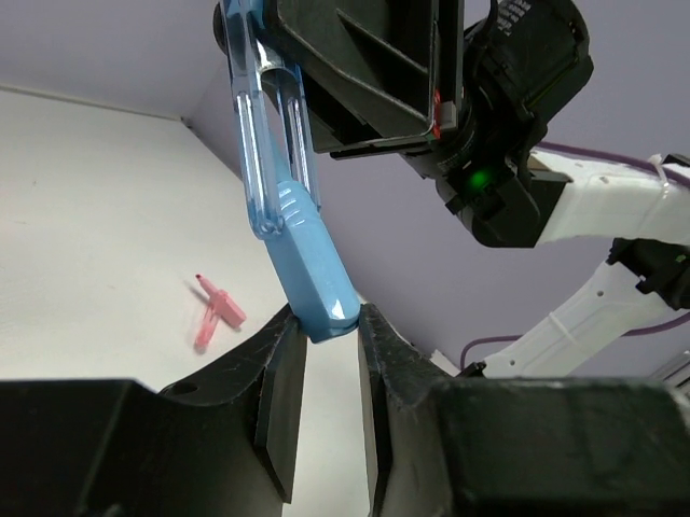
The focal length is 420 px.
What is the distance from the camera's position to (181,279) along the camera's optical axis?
1.680ft

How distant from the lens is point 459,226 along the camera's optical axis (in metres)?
0.775

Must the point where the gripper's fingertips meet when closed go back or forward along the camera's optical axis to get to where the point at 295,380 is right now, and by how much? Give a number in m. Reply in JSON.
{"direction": "back", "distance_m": 0.025}

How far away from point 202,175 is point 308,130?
2.212 ft

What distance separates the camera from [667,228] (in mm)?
358

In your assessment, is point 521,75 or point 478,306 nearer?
point 521,75

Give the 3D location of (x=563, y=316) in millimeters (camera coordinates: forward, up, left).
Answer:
(454, -56, -233)

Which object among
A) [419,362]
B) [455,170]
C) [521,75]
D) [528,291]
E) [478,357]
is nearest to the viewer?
[419,362]

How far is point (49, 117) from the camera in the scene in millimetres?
577

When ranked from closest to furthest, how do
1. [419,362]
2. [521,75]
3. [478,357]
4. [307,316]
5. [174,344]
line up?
[419,362] < [307,316] < [521,75] < [174,344] < [478,357]

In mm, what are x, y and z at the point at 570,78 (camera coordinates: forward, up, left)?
(249, 111, -133)

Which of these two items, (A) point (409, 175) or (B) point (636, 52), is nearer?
(B) point (636, 52)

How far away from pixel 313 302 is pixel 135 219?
48.9 cm

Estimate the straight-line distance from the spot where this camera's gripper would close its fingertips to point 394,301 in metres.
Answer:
0.706

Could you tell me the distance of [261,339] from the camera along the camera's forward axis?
0.104 m

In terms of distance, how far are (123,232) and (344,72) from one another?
45.8cm

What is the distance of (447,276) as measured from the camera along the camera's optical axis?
0.801 metres

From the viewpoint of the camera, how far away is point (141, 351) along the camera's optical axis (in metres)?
0.398

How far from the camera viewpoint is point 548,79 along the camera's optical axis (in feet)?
0.798

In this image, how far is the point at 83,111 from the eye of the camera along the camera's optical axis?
2.131ft

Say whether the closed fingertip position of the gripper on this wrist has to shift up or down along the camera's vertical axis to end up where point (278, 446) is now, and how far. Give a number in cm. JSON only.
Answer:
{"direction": "down", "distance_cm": 2.5}

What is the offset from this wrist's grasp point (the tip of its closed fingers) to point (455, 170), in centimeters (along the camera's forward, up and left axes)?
(12.7, 7.8, -7.6)

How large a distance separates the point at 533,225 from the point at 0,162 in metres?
0.544

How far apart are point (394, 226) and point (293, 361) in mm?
715

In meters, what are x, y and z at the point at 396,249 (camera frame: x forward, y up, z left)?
(0.825, 0.030, -0.094)

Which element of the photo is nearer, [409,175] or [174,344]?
[174,344]

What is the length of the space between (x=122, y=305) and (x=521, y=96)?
39.9 centimetres
